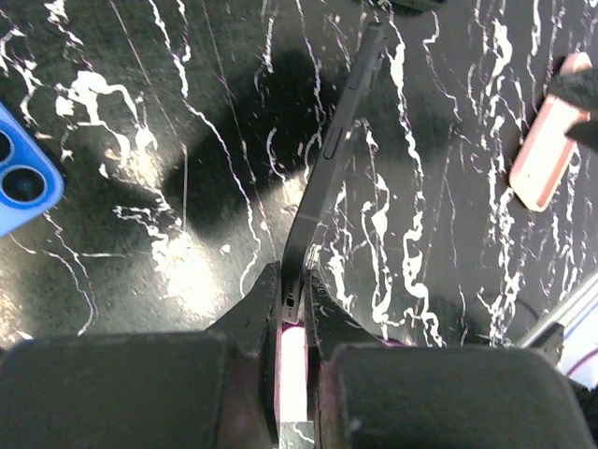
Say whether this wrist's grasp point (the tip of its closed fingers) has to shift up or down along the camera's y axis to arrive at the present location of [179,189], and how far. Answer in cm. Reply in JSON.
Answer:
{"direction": "up", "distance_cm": 3.9}

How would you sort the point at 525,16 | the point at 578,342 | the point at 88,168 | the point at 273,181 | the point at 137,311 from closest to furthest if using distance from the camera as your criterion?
the point at 88,168, the point at 137,311, the point at 273,181, the point at 525,16, the point at 578,342

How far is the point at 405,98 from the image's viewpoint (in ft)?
0.85

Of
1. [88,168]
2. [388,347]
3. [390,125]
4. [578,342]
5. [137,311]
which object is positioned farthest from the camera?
[578,342]

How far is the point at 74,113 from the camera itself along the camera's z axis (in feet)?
0.52

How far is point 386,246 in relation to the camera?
11.21 inches

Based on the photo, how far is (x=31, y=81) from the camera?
148mm

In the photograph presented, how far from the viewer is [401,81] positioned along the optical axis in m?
0.26

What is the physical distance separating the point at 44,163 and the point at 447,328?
352 millimetres

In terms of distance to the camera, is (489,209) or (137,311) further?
(489,209)

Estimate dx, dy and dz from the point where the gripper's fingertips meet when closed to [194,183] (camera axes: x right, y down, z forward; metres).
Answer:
(-0.054, -0.043, 0.045)

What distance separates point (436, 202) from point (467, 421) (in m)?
0.30

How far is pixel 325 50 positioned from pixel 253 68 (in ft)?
0.16

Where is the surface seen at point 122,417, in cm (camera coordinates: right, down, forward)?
(-1.5, 1.6, 2.9)

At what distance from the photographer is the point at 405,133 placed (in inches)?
10.56

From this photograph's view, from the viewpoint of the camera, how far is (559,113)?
0.37 meters

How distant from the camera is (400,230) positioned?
0.949 ft

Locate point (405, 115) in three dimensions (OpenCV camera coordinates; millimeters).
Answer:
(77, -82, 264)

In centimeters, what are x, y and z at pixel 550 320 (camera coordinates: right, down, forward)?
(34.5, 12.7, 49.7)

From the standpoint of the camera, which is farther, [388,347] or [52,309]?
[52,309]

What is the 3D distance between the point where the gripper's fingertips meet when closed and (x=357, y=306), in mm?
146

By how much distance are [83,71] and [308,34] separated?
0.12m

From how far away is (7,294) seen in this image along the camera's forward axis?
160mm

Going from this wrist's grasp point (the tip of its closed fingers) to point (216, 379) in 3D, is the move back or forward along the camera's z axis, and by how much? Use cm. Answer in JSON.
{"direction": "back", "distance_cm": 10.6}

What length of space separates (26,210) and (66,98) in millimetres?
51

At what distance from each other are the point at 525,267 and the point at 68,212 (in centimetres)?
45.1

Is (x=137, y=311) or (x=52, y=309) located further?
(x=137, y=311)
